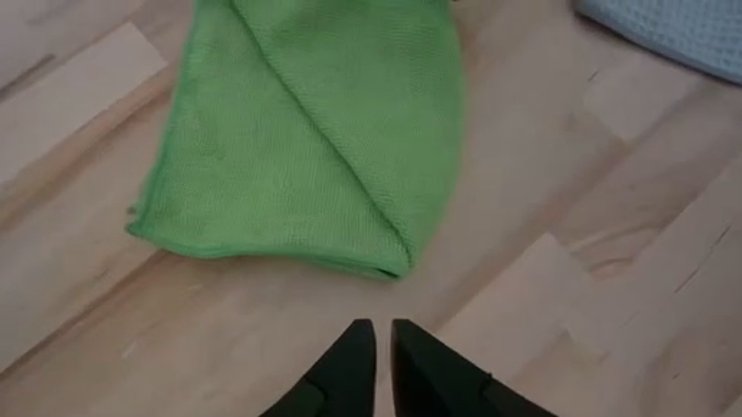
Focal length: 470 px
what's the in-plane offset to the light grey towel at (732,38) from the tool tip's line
Right by 24.2 cm and up by 9.1 cm.
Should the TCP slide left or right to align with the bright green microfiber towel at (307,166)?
Left.
